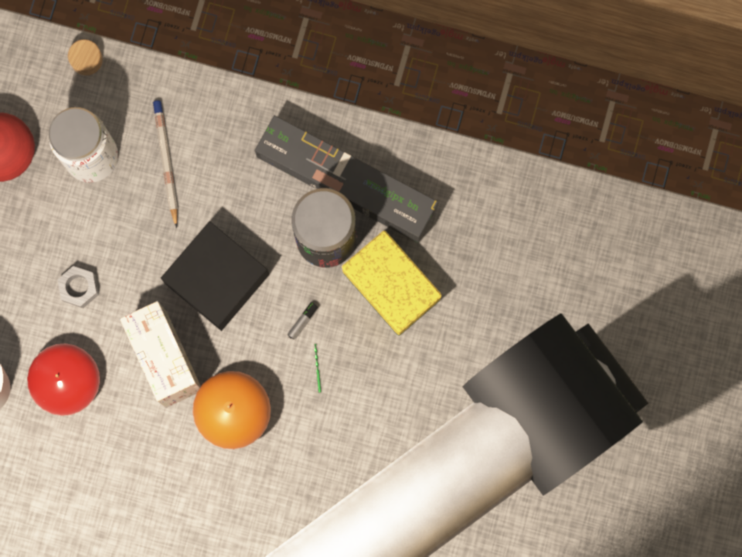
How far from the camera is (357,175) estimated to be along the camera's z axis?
2123 millimetres

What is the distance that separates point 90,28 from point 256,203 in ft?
3.265

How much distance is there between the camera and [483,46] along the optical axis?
305.0 centimetres

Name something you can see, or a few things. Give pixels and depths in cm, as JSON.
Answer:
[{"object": "box", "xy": [346, 178], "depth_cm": 212.3}, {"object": "can", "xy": [324, 227], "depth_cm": 203.2}]

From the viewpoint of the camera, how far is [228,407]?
80.42 inches

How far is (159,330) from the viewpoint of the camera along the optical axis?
2.050 meters

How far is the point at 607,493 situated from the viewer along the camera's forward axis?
2114 millimetres

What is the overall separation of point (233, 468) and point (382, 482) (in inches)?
27.46

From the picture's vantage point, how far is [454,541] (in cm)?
210.7

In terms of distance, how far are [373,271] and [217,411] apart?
225 millimetres

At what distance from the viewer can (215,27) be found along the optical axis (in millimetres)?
3055

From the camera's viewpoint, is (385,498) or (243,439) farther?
(243,439)

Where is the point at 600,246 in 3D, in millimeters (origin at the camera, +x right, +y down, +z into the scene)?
(250, -35, 2152)

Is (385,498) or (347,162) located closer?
(385,498)

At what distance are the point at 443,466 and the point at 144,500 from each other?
754 mm

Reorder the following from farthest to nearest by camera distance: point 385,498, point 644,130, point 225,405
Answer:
point 644,130
point 225,405
point 385,498

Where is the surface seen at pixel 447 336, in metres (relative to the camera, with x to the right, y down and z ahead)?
(0.082, 0.062, 2.139)

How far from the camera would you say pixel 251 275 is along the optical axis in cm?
210.3
